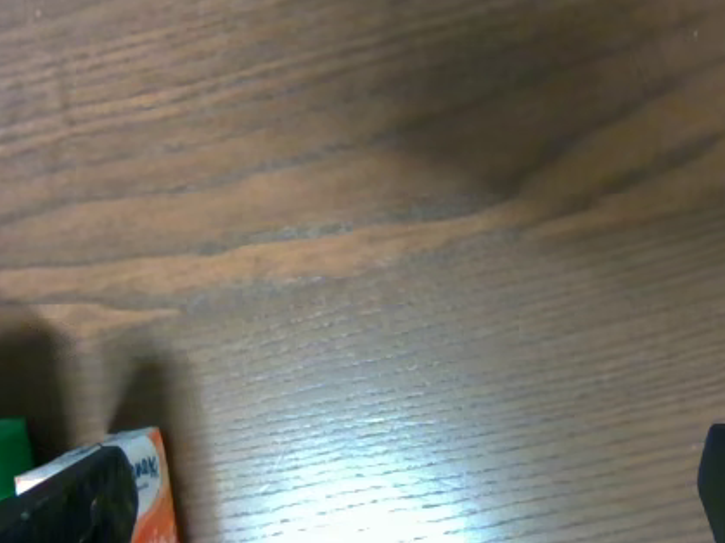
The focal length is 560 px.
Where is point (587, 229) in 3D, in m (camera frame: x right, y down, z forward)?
(0.083, -0.016, 0.202)

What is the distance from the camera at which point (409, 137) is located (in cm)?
21.3

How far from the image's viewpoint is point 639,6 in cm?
19.9

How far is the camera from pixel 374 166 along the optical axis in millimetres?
215

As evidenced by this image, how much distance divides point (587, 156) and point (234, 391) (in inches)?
6.37

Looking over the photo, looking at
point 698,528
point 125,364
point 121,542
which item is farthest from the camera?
point 125,364

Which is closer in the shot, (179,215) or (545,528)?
(545,528)

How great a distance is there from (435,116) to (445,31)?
0.032 metres

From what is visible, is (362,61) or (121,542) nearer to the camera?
(121,542)

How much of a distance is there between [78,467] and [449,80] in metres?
0.177

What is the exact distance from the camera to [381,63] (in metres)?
0.215

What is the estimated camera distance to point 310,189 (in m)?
0.219

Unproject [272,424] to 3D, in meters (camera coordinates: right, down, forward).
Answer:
(-0.035, 0.060, 0.221)

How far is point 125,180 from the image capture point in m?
0.232

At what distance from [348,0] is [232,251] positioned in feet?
0.349

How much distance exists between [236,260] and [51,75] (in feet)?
0.356

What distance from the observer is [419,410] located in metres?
0.211

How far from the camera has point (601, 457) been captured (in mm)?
200

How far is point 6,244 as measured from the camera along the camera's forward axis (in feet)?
0.789

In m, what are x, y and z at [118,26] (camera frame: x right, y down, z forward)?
(-0.097, -0.098, 0.233)

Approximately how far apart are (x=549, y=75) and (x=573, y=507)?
0.529 feet

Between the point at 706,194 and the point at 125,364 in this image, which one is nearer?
the point at 706,194

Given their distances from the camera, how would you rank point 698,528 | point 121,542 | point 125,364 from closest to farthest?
point 121,542, point 698,528, point 125,364
